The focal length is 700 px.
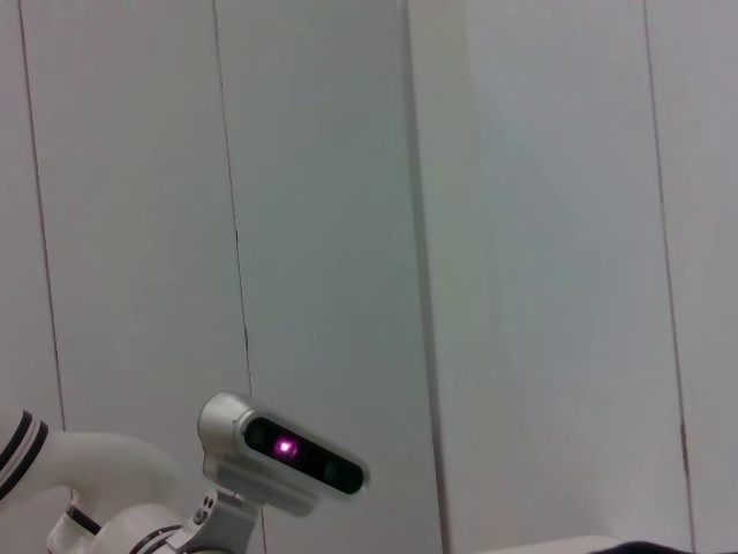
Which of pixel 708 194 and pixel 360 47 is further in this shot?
pixel 360 47

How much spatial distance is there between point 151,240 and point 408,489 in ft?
2.11

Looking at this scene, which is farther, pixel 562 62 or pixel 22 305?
pixel 22 305

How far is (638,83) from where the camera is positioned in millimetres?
602

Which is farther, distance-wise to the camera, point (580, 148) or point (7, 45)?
point (7, 45)

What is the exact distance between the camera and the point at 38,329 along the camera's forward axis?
1.24 meters

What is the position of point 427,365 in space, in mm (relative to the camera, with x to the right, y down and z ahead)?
(91, 156, 1260)

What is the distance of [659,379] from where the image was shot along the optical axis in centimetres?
62.5

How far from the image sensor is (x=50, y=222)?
122.2 centimetres

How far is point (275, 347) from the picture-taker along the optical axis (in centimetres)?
125.2

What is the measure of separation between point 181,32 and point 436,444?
0.85 m

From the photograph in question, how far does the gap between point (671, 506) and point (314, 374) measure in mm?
736

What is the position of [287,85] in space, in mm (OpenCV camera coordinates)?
(-154, -334, 1214)

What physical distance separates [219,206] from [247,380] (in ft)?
1.03

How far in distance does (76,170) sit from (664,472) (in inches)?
40.67

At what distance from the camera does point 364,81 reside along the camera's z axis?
3.996ft

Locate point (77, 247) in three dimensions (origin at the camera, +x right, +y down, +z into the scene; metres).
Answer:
(-0.521, -0.055, 1.226)

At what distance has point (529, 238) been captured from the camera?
0.83 meters

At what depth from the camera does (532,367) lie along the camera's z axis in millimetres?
869

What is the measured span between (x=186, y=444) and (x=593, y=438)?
2.594ft

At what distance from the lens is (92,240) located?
1.22 meters
